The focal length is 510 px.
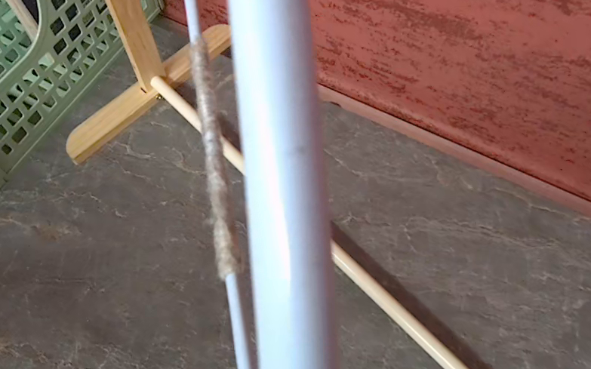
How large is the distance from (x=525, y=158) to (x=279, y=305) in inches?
19.97

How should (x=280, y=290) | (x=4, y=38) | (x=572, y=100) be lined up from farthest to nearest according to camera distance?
(x=4, y=38)
(x=572, y=100)
(x=280, y=290)

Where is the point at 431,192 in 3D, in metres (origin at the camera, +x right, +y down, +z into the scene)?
(0.134, 0.005, 0.499)

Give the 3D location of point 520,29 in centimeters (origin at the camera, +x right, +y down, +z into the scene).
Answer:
(18.3, -11.9, 40.1)

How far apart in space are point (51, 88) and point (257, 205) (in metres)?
0.53

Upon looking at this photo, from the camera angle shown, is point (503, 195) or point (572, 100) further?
point (503, 195)

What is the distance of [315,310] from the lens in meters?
0.07

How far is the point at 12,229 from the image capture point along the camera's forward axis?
0.49 meters

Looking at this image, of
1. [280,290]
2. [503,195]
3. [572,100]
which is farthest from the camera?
[503,195]

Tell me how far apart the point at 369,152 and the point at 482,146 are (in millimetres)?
122

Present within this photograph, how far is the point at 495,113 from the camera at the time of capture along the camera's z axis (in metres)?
0.49

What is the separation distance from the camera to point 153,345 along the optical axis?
445mm

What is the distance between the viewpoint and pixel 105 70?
0.58 meters

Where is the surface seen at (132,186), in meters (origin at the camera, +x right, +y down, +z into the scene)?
(-0.163, -0.001, 0.513)

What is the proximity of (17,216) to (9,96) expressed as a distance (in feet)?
0.35

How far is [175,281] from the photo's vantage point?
469 mm

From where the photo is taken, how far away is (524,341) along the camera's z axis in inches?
17.18

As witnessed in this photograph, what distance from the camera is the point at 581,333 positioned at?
1.434ft

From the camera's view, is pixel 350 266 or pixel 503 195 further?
pixel 503 195

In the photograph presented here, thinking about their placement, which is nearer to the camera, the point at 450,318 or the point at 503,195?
the point at 450,318

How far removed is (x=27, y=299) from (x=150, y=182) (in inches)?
5.65

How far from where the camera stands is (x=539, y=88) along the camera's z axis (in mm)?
437

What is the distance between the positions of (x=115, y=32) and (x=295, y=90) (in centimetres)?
56.7
